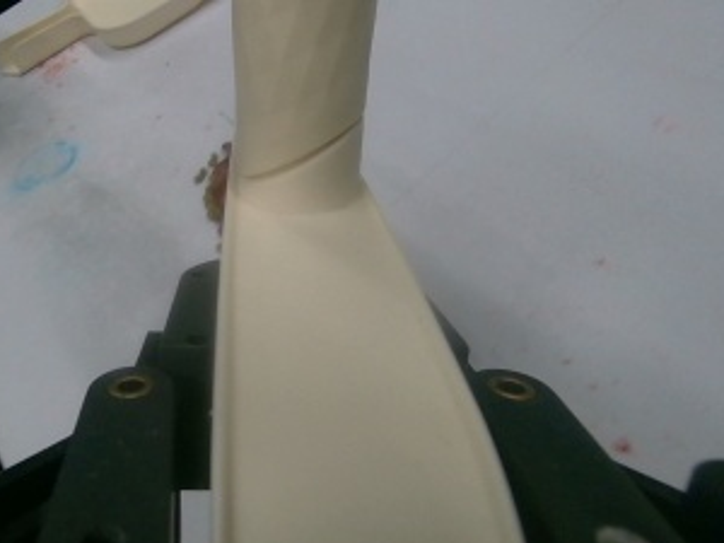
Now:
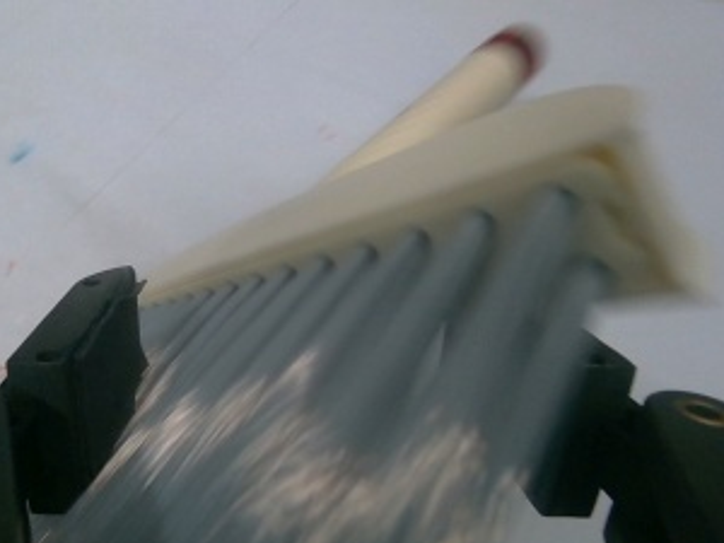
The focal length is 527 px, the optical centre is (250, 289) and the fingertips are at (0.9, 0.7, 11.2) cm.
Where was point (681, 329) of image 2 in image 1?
out of view
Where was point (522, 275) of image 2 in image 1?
out of view
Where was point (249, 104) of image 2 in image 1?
[571, 101]
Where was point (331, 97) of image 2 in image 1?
[669, 89]
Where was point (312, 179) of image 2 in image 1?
[650, 168]
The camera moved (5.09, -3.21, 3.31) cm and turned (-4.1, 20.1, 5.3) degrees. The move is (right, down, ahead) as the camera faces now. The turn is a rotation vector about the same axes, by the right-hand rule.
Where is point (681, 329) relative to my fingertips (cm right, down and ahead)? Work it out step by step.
In image 1: out of view, so can't triangulate
Depth by eye ≈ 18.3 cm
Right of the camera ≈ 15.2 cm
Down from the camera ≈ 1.4 cm
Offset = (right, down, depth) - fingertips = (15.2, 1.4, 18.3) - (0.9, 0.7, 11.2) = (14.3, 0.7, 7.1) cm
Between the fingers? no
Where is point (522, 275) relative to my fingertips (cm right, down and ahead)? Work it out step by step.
In image 1: out of view, so can't triangulate
Depth by eye ≈ 8.0 cm
Right of the camera = (x - centre x) * depth / focal length = (522 - 250) * 8.0 / 527 = 4.1 cm
Down from the camera = (y - centre y) * depth / focal length = (275 - 289) * 8.0 / 527 = -0.2 cm
Offset = (right, down, depth) - fingertips = (4.1, -0.2, 8.0) - (0.9, 0.7, 11.2) = (3.2, -0.9, -3.2) cm
Between the fingers? no
